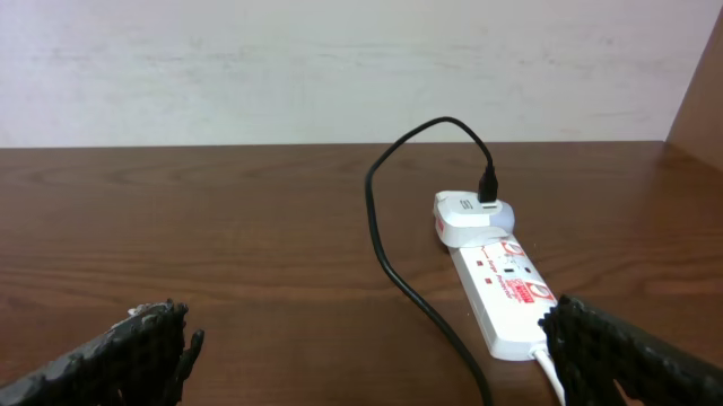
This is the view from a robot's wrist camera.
Operator: How much is the distance from the white plug near x=472, y=214 to point x=262, y=289?
Robot: 20.2 cm
Operator: Give me the depth of point x=262, y=289.
Robot: 32.8 cm
Operator: Where along the depth axis is the socket near x=504, y=287, counting from the camera?
Robot: 29.7 cm
Operator: Estimate, in the real 3D scene, the distance from point x=27, y=104 to the socket near x=504, y=287.
Robot: 71.4 cm
Operator: Next: point x=357, y=221 or point x=202, y=116, which is closer to the camera?
Robot: point x=357, y=221
Operator: How far into the scene is point x=589, y=157, counting from the camera?
Robot: 56.6 cm
Operator: What's the distance to the white plug near x=472, y=214 from the camera position?
Robot: 33.6 cm
Operator: What's the straight distance from point x=142, y=256 over to point x=589, y=157?
Robot: 62.2 cm
